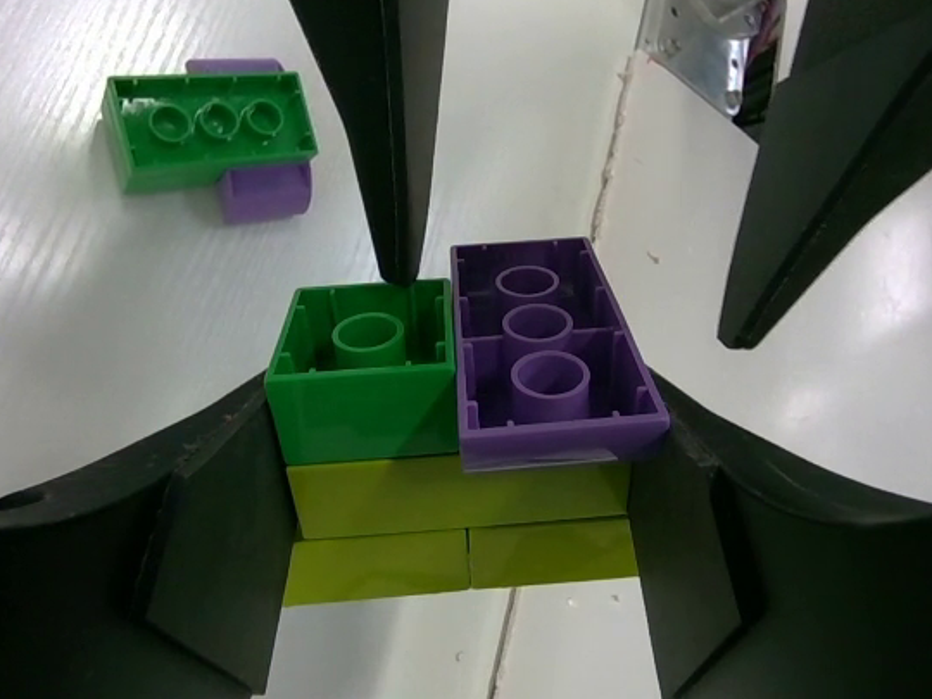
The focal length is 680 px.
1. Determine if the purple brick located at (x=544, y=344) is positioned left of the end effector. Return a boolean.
false
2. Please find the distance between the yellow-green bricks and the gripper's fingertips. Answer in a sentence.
Measured from the fingertips, the yellow-green bricks is 3 centimetres away.
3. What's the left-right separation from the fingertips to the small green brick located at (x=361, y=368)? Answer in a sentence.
The horizontal offset in the image from the tool tip to the small green brick located at (x=361, y=368) is 2 centimetres left.
